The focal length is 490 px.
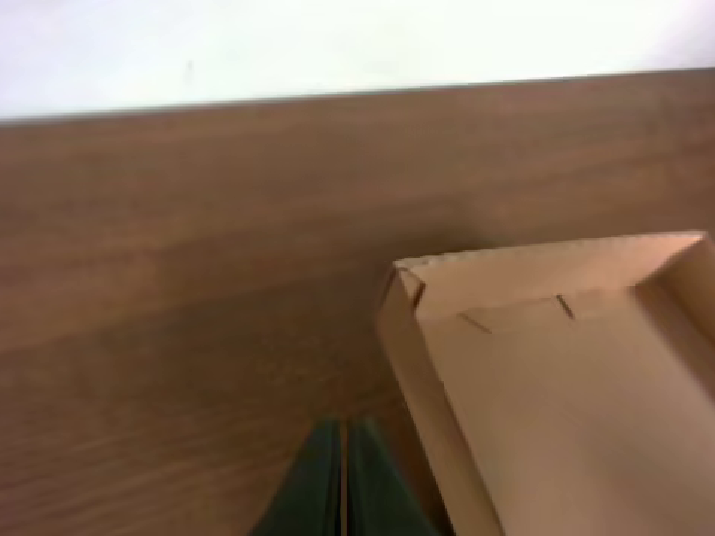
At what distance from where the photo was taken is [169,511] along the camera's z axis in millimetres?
235

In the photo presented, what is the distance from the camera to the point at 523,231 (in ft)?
1.252

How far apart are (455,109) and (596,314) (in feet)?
0.752

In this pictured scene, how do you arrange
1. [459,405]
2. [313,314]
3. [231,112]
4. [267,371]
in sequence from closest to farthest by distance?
1. [459,405]
2. [267,371]
3. [313,314]
4. [231,112]

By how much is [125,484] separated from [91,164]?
196 millimetres

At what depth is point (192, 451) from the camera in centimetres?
25.0

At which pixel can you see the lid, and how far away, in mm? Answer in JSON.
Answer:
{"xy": [587, 387], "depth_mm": 238}

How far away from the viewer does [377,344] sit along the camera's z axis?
12.02 inches

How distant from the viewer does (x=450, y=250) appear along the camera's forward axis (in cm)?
35.4

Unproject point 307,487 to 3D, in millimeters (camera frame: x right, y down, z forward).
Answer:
(-7, 30, 66)

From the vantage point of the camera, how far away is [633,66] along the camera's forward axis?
1.699ft

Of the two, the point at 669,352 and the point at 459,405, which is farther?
the point at 669,352

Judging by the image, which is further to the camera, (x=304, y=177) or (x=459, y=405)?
(x=304, y=177)

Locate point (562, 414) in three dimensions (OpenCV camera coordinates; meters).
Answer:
(0.096, 0.069, 0.227)

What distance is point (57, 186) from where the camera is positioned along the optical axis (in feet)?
0.962

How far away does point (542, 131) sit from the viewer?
0.442 metres

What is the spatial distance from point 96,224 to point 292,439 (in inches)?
6.87

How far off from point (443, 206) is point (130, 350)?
0.237 meters
